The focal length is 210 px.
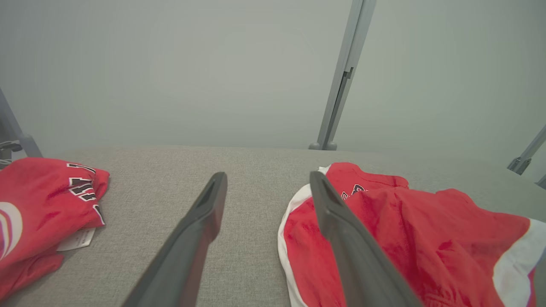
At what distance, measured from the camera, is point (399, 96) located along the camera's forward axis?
28.16 inches

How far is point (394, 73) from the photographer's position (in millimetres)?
671

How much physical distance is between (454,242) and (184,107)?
2.261 ft

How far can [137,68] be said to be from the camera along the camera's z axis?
571 millimetres

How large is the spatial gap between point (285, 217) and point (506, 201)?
0.43 m

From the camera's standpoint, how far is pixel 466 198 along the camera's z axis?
0.31m

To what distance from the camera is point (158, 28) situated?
52.7 centimetres

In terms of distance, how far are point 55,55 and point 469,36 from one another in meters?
1.21

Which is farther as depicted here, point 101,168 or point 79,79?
point 79,79

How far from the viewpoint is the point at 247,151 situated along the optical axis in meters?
0.43

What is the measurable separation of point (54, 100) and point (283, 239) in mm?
795

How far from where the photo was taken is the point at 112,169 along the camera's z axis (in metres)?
0.33

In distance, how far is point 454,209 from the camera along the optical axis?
0.852ft

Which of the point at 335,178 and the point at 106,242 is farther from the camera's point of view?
the point at 335,178

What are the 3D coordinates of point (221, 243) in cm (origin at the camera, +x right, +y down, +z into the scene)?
(-5.8, 9.0, 22.9)

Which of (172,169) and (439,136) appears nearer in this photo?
(172,169)

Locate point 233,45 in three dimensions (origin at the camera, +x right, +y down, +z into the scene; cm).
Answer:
(-11.0, -32.3, 57.2)

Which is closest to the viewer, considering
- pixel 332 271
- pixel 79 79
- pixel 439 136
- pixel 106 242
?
pixel 332 271

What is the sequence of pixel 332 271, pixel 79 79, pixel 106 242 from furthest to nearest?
pixel 79 79, pixel 106 242, pixel 332 271

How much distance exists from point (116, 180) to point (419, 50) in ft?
2.79

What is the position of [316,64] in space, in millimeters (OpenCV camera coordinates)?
(127, -295, 623)

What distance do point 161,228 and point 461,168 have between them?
23.83 inches

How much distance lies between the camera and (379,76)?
2.208ft
